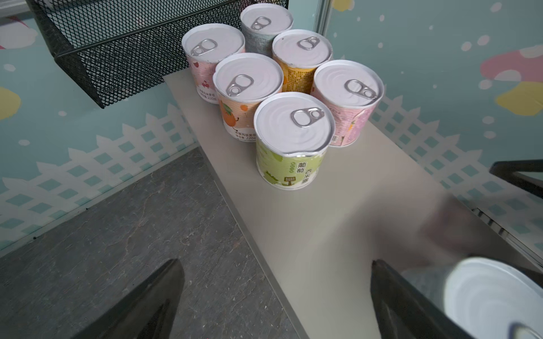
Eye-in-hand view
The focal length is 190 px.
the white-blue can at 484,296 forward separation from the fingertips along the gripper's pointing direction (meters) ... 0.007
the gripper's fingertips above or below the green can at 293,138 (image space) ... below
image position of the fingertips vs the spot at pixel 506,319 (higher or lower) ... higher
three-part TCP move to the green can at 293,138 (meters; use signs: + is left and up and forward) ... (-0.018, 0.031, 0.098)
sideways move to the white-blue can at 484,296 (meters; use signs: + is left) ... -0.130
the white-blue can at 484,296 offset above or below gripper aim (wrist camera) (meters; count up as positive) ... -0.034
